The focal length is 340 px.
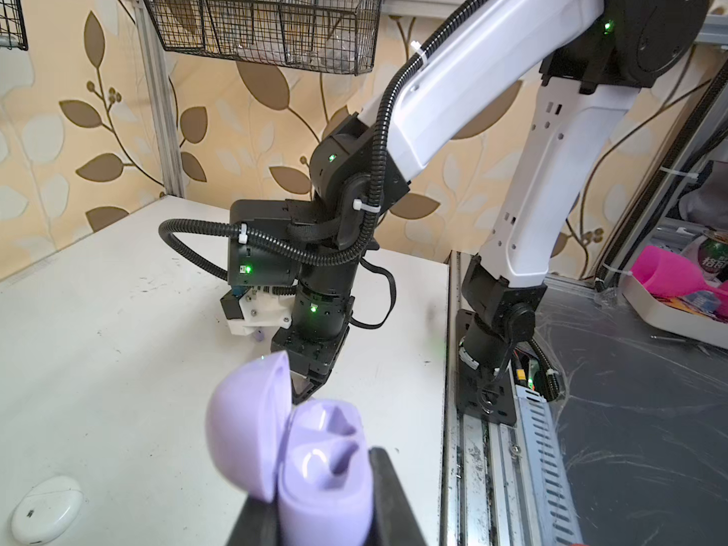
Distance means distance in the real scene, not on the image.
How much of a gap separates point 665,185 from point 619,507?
1.629ft

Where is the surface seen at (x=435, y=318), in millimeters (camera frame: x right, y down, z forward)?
(117, 72, 579)

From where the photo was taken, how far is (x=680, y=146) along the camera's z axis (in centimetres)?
60.1

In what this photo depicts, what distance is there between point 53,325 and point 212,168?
51.3 centimetres

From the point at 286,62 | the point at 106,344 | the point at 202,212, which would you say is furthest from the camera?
the point at 202,212

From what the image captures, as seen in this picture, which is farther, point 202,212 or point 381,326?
point 202,212

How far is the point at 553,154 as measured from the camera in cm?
33.1

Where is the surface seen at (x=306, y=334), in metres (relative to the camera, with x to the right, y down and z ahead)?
(-0.061, 0.060, 0.342)

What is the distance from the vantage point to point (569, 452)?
417 mm

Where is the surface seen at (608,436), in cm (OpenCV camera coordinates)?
(29.6, 18.7, 44.4)

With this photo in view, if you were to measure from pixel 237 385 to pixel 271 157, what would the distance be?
30.93 inches

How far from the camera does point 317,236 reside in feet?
0.911

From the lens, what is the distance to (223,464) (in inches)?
2.59

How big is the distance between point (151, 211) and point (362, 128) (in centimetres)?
66.5

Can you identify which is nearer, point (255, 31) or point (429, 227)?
point (255, 31)

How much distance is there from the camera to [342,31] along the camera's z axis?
567mm

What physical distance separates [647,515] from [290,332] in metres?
0.404

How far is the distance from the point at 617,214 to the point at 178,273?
81.5 cm

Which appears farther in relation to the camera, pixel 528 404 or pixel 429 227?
pixel 429 227

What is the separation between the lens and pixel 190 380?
1.321 feet

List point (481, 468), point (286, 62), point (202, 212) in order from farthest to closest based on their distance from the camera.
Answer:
point (202, 212) > point (286, 62) > point (481, 468)

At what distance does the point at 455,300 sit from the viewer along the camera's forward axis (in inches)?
24.87

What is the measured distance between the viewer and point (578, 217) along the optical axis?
70.2cm
